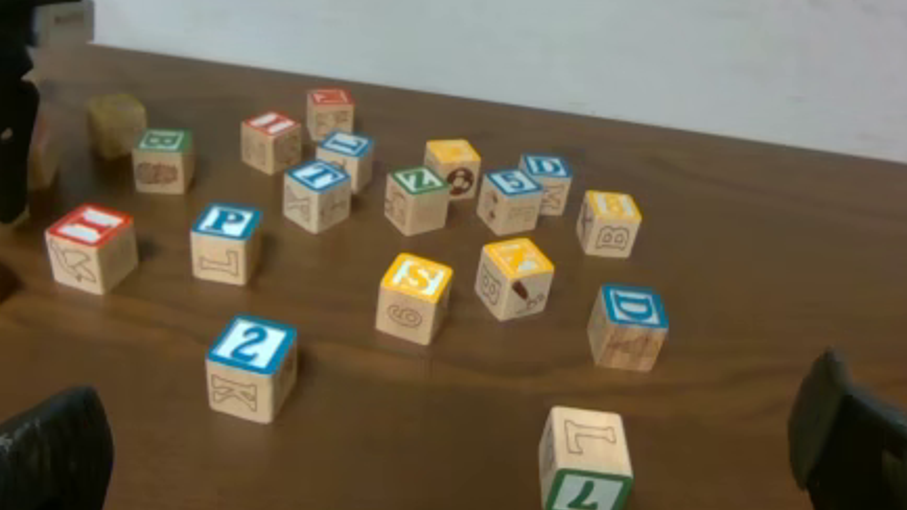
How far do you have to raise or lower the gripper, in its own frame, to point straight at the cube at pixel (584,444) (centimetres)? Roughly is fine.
down by 13 centimetres
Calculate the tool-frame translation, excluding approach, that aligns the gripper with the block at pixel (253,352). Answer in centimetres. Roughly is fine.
left by 8 centimetres; down by 10 centimetres
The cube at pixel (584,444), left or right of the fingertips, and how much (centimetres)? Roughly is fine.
right by 5 centimetres
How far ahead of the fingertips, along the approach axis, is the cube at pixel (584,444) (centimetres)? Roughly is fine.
13 centimetres
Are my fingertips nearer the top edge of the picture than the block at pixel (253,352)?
no
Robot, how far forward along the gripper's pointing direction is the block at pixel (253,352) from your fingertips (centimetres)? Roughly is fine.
16 centimetres
